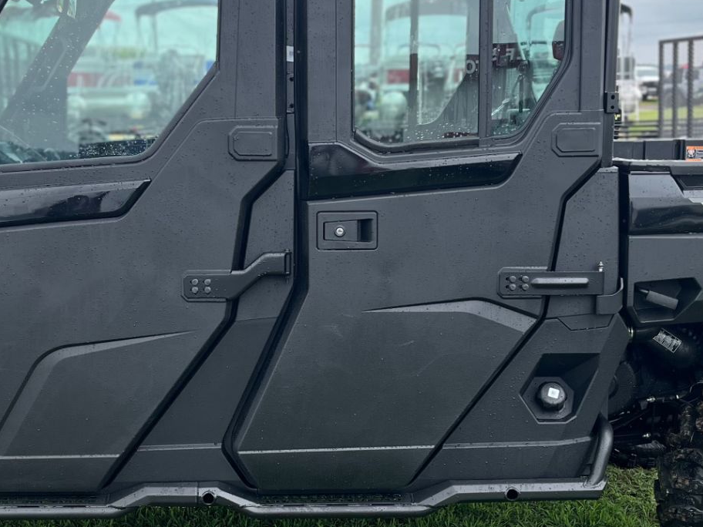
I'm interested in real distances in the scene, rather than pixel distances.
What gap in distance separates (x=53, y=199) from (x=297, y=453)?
1.12 m

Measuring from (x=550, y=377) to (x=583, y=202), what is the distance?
1.96ft

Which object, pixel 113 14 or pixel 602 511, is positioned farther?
pixel 602 511

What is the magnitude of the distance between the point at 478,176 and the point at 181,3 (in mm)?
1081

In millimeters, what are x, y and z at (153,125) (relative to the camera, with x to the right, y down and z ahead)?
(-621, -431, 3150)

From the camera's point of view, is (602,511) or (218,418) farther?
(602,511)

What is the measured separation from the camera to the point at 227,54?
3.09m

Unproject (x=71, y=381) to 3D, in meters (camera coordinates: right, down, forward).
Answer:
(-0.90, 0.38, 3.20)

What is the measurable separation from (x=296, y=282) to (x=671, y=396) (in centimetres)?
164

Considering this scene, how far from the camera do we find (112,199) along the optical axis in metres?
3.09

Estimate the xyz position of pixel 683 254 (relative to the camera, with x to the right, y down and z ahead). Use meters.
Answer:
(1.06, -0.03, 3.30)

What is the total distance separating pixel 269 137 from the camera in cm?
309

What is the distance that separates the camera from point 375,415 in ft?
10.8

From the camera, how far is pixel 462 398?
3.29 metres

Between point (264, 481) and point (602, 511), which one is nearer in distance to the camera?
point (264, 481)

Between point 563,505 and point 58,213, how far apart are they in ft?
8.24

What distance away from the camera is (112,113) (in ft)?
10.6

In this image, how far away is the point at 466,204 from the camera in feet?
10.3

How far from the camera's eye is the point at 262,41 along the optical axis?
308 centimetres

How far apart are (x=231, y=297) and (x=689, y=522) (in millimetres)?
1682

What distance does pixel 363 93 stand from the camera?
312cm
